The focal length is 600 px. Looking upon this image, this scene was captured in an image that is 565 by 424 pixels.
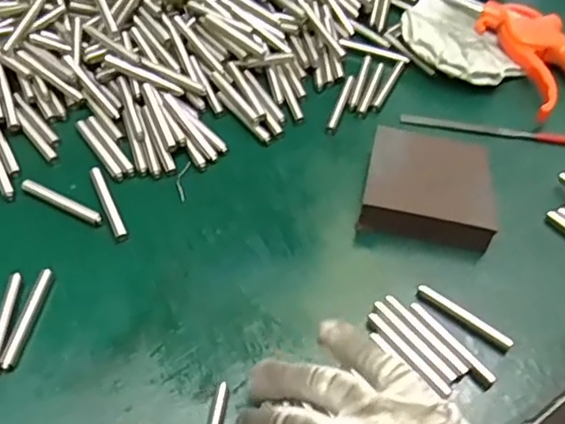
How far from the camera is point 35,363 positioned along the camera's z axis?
12.47 inches

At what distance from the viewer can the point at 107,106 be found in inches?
16.70

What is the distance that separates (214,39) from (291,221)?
0.169m

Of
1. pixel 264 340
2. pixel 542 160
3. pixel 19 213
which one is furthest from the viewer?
pixel 542 160

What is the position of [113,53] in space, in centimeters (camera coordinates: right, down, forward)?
(-12.4, -11.6, 44.0)

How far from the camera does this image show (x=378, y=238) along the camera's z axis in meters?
0.376

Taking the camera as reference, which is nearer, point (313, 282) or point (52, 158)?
point (313, 282)

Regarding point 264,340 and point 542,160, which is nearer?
point 264,340

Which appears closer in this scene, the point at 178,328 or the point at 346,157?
the point at 178,328

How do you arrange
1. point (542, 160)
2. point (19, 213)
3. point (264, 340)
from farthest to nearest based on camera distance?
point (542, 160) > point (19, 213) > point (264, 340)

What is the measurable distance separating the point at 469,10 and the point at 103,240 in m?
0.364

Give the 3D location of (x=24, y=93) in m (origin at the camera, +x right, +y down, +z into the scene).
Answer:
(-0.184, -0.084, 0.427)

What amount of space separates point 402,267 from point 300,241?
6.4 centimetres

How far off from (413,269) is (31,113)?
0.921 feet

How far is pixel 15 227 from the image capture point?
36.7cm

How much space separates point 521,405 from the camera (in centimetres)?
31.2

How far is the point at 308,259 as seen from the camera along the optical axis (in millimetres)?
361

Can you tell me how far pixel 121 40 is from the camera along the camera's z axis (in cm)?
44.8

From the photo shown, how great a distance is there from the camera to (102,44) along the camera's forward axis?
447 millimetres

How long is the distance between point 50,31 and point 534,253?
0.374 meters

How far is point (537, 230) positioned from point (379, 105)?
0.142 meters

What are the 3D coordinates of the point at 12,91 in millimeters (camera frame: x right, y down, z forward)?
(-191, -85, 423)

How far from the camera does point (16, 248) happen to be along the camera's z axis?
35.9cm
